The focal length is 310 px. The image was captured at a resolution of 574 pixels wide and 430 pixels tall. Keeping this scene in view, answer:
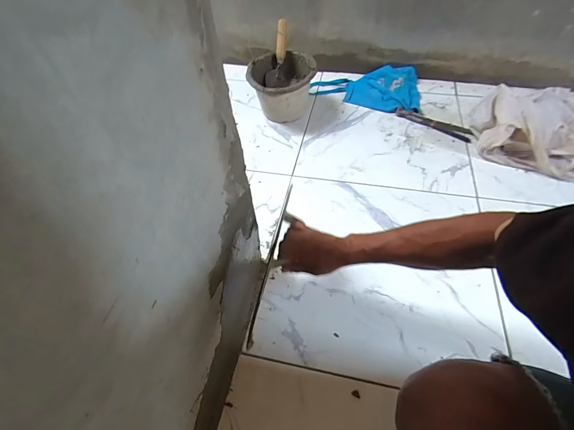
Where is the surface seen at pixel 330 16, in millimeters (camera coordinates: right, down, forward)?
(153, -704, 1099)

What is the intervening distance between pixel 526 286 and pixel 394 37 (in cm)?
109.9

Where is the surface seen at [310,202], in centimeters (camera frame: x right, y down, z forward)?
(6.3, -3.3, 83.7)

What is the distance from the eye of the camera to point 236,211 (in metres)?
0.49

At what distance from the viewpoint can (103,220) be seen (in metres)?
0.22

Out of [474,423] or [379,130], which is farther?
[379,130]

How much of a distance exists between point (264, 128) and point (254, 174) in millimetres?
228

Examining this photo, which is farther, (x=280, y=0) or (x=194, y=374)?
(x=280, y=0)

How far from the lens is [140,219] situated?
0.26 meters

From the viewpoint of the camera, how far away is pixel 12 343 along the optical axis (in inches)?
6.49

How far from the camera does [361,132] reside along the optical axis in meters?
1.02

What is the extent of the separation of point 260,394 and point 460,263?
0.41 metres

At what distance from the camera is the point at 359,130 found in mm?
1025

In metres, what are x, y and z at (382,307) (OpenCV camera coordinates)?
(0.202, 0.196, 0.652)

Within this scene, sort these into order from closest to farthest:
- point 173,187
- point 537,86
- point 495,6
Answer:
1. point 173,187
2. point 495,6
3. point 537,86

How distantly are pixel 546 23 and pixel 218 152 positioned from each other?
48.99 inches

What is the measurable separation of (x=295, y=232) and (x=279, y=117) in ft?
2.06

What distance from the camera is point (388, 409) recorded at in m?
0.54

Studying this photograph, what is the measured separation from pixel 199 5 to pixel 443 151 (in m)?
0.86

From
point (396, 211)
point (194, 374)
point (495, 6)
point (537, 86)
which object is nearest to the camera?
point (194, 374)

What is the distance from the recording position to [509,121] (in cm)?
83.7

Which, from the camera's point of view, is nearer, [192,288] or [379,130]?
[192,288]

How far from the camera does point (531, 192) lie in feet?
2.76
